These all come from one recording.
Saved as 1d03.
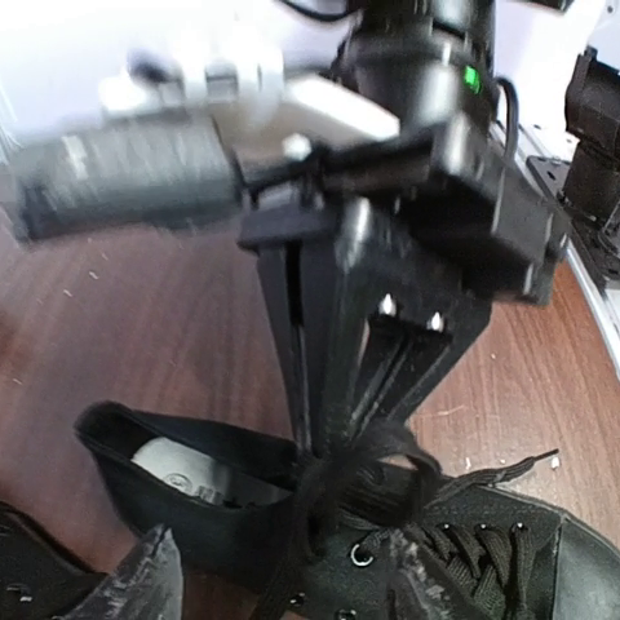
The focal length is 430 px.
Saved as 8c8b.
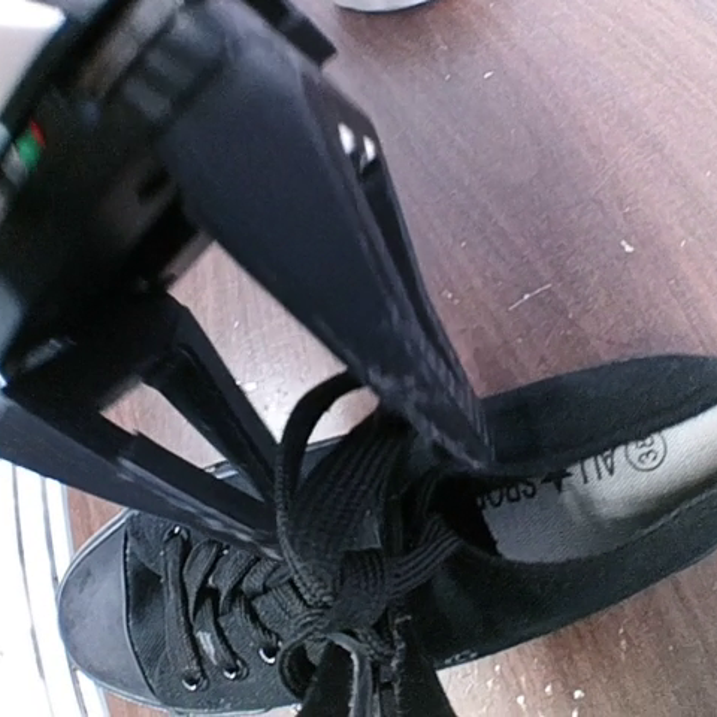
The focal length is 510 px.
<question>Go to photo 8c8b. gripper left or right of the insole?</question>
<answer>Left.</answer>
